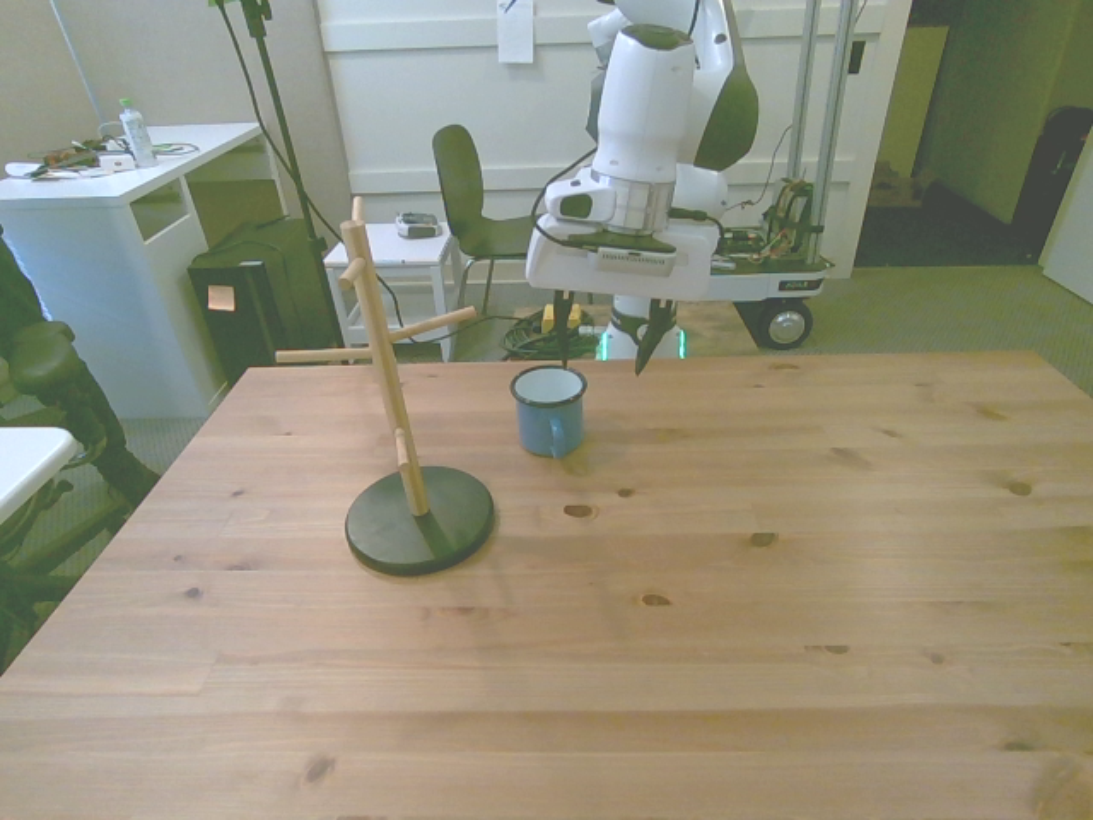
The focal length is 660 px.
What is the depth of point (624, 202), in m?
0.64
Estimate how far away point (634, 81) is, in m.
0.59
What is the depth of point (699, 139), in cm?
68.7
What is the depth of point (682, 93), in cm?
59.9
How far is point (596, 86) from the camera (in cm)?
66.4
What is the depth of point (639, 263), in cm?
69.9
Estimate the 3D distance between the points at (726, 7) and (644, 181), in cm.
28.8
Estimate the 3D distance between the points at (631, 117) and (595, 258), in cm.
14.4
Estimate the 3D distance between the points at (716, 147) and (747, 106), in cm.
4.7
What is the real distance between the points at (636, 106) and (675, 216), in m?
0.13
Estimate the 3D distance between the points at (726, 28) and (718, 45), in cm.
2.6
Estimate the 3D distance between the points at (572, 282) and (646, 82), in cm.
20.4
